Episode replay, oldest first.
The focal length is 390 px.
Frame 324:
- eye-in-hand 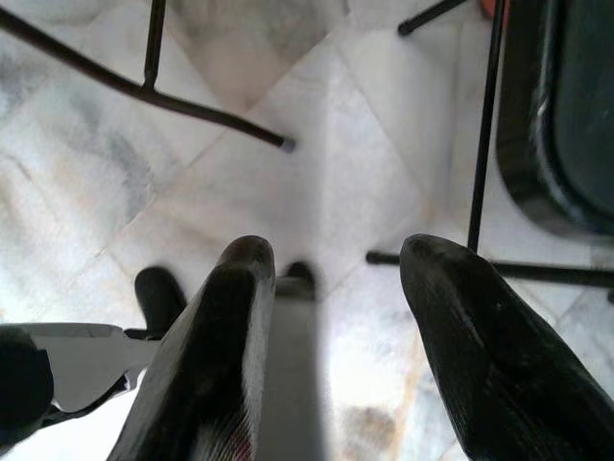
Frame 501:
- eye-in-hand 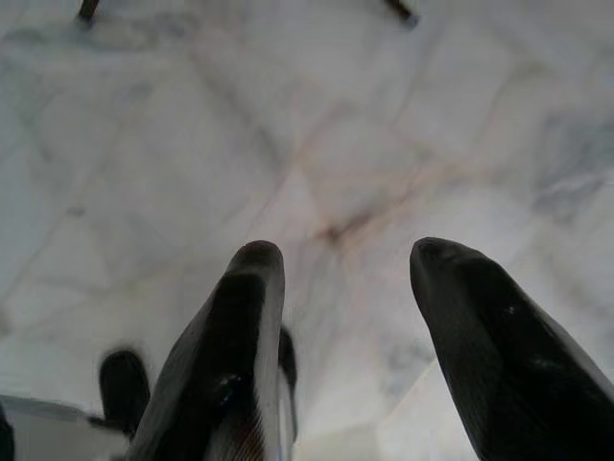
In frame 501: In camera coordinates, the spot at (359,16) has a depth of 81.0 centimeters.
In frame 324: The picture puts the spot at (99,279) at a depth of 65.2 centimeters.
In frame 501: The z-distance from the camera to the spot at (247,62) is 79.5 centimeters.
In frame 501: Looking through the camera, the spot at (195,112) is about 77.8 centimeters away.
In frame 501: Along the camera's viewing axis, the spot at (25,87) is 82.4 centimeters out.
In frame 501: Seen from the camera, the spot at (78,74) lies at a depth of 82.0 centimeters.
